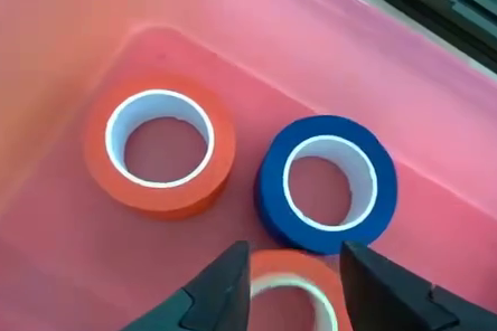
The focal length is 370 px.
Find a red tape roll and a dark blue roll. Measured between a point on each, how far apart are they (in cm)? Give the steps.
Red tape roll: pixel (160, 95), depth ≈ 15.7 cm
Dark blue roll: pixel (329, 138), depth ≈ 16.7 cm
Difference in the image plane ≈ 7.6 cm
Depth difference = 16.7 − 15.7 = 1.0 cm
Straight-line distance = √(difference in the image plane² + depth difference²) = √(7.6² + 1.0²) = 7.7 cm
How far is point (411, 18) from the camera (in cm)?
21.4
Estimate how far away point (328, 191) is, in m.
0.185
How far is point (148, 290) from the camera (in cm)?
16.1
